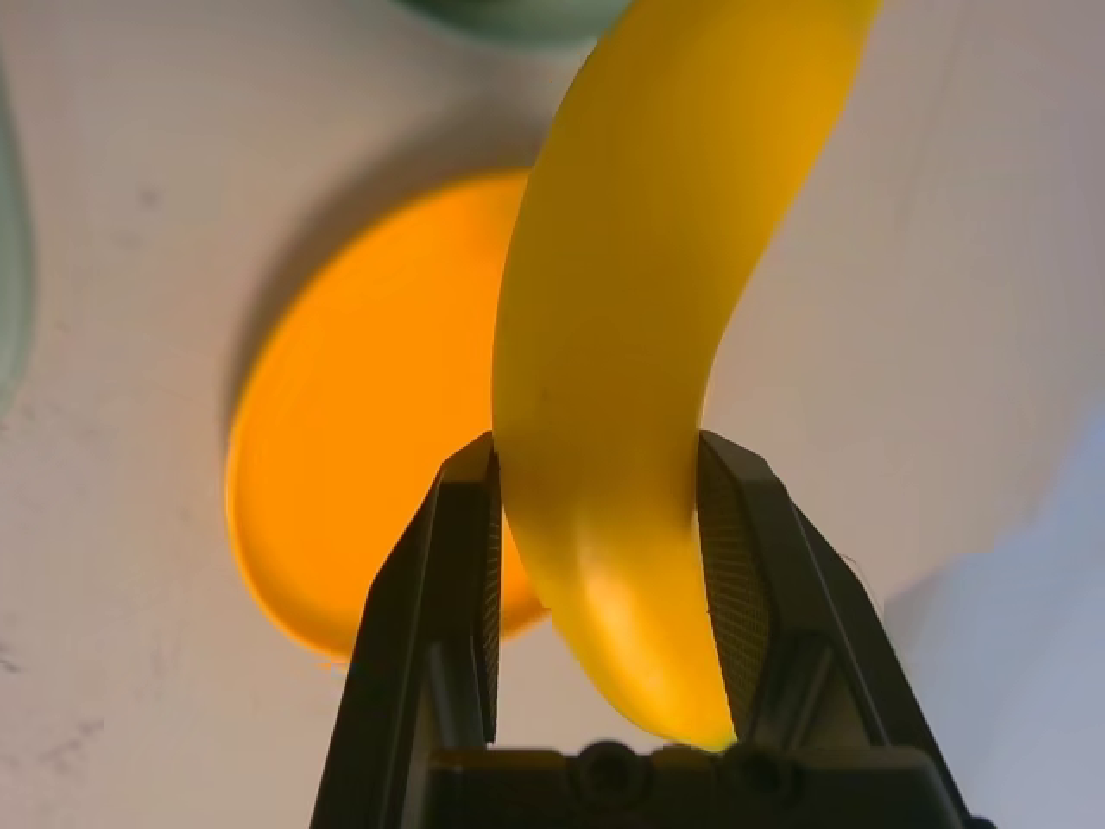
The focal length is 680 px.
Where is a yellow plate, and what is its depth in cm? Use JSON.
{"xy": [372, 417], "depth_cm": 22.9}
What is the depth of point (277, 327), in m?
0.20
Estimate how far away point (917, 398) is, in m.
0.43
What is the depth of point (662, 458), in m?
0.11
